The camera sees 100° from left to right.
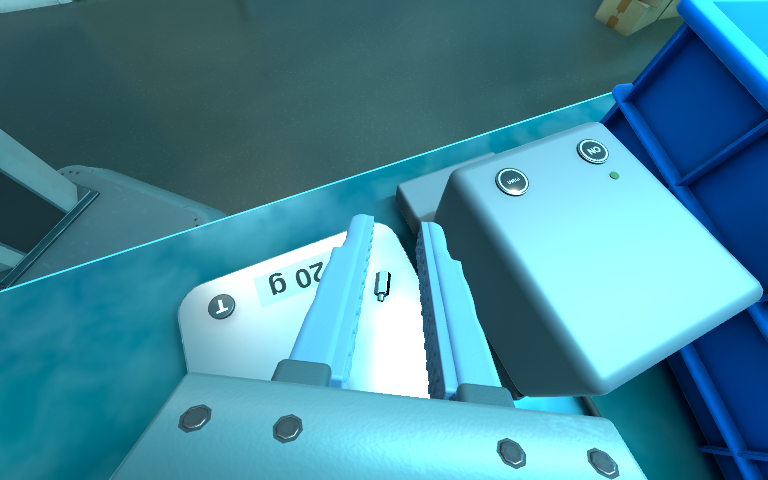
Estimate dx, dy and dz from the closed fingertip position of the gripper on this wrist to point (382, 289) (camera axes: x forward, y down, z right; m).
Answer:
(0.062, 0.039, -0.007)

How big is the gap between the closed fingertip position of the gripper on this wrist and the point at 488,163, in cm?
6.4

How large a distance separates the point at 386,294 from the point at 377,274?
0.02 m

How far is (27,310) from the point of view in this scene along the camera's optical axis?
237mm

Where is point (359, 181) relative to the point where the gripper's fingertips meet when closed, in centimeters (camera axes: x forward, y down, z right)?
(13.8, -5.2, -2.9)

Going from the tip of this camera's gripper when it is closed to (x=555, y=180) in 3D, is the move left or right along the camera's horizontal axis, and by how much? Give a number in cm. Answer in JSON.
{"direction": "right", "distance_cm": 8.6}

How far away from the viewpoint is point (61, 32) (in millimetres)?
1513

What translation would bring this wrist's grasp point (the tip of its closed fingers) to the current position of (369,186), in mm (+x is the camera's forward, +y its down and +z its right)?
(136, -47, -20)

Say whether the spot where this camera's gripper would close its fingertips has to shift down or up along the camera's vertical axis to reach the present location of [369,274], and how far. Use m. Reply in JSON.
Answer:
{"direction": "down", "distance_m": 0.030}

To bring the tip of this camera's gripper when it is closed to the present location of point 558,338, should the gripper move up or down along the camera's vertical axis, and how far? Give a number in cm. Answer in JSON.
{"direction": "down", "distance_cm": 4.6}

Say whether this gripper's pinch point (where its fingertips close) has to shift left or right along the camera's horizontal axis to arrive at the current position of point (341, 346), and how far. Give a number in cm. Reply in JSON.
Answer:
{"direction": "left", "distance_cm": 1.7}

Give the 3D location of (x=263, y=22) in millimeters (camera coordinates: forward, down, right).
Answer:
(1636, -1106, -613)

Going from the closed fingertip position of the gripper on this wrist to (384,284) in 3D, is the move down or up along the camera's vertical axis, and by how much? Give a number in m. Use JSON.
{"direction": "down", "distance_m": 0.036}

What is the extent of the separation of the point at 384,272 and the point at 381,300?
0.067ft

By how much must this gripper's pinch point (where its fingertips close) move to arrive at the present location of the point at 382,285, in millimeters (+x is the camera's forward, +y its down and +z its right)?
(63, 36, -7)

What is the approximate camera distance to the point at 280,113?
4.463 ft

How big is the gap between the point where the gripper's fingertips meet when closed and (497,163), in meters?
0.07

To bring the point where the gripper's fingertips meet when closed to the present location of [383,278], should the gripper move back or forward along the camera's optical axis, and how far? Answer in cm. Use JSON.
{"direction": "forward", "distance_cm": 6.6}

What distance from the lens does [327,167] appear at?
124.7cm
